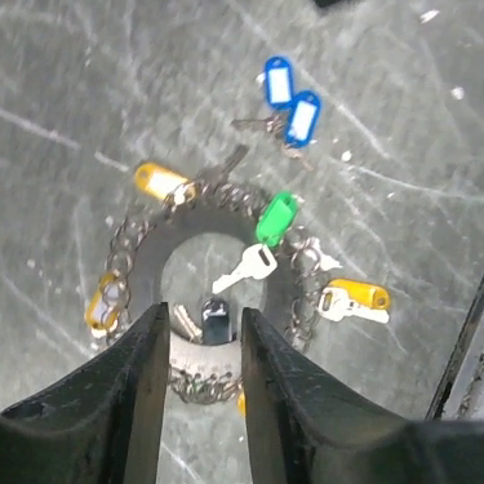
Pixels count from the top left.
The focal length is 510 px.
Q1. When adding a border on one side to centre the yellow tag located at (156, 180), which side gets the border, right or left?
Options: right | left
A1. left

Q2. With col = int(2 * x / width), which index would the yellow tag located at (156, 180) get, column 0 or column 1?
Options: column 1 | column 0
A2. column 0

